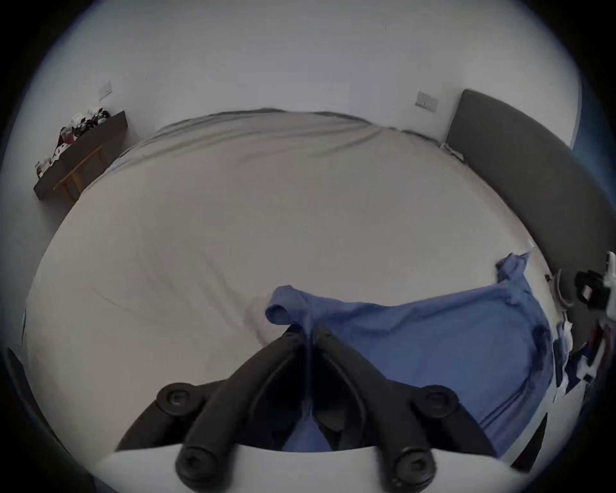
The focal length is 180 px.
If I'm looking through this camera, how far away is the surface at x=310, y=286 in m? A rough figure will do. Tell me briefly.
The distance between the lens and the surface at x=310, y=286 is 0.22 m.
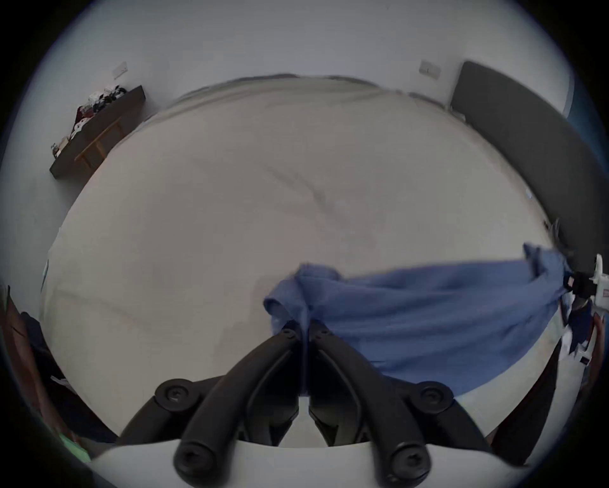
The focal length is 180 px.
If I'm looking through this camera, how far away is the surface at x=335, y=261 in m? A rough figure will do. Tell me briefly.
The distance between the lens and the surface at x=335, y=261 is 0.18 m.
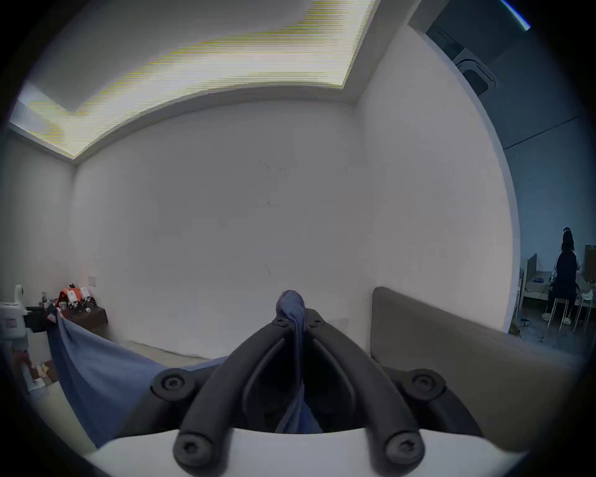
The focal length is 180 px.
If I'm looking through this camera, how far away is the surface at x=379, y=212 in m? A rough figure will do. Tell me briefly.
The distance between the lens and the surface at x=379, y=212 is 1.01 m.
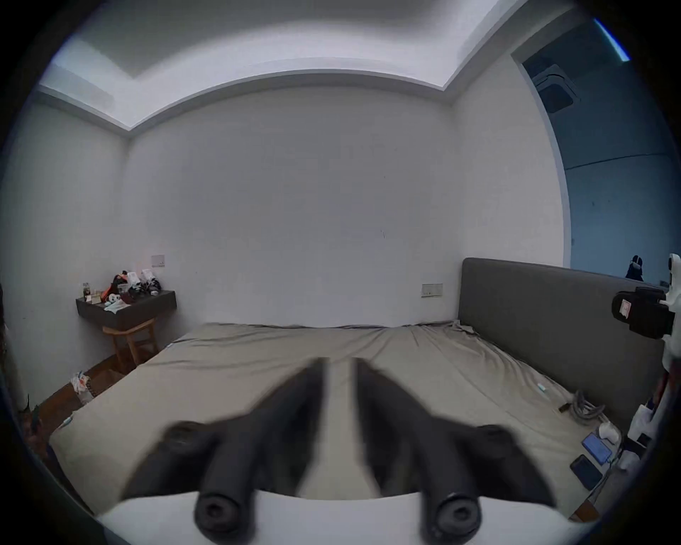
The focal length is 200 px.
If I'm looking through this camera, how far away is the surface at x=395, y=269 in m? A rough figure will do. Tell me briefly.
The distance between the lens and the surface at x=395, y=269 is 1.38 m.
